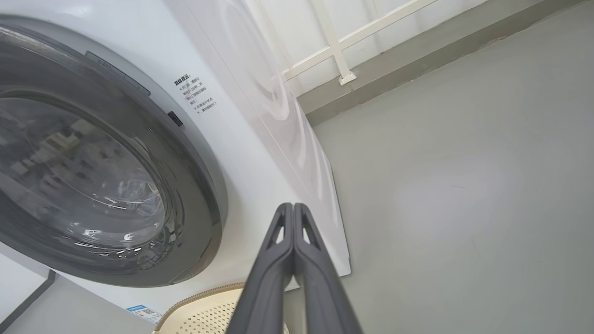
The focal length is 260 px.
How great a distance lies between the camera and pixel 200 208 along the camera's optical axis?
1.193 feet

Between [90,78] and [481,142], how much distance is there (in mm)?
820

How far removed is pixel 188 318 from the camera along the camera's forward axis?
0.552 metres

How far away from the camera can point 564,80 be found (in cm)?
71.2

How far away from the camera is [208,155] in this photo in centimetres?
35.4

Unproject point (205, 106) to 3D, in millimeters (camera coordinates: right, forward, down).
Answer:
(-114, 319, -75)

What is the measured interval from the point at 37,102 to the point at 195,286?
443mm

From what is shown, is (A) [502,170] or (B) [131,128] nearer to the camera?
(B) [131,128]

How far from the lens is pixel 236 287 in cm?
50.3

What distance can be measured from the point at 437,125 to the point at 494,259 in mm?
477

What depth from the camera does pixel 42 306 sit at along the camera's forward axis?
1.188 metres

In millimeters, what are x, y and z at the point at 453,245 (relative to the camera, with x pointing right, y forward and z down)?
(318, 511, 159)

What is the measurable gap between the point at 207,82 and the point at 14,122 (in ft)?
1.012

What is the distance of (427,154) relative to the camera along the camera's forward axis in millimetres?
746

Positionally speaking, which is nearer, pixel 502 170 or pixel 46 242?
pixel 46 242

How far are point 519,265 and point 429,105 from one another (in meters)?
0.632

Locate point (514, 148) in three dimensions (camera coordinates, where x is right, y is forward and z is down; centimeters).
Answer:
(52.5, 62.3, -4.4)

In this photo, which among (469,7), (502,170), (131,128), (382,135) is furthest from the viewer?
(469,7)

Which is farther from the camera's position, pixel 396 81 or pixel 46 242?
pixel 396 81

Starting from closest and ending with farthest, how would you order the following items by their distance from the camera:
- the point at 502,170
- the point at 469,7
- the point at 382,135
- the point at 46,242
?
1. the point at 46,242
2. the point at 502,170
3. the point at 382,135
4. the point at 469,7

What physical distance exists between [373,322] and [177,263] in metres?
0.388

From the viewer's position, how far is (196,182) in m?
0.335

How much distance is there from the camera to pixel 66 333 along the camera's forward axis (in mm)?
897
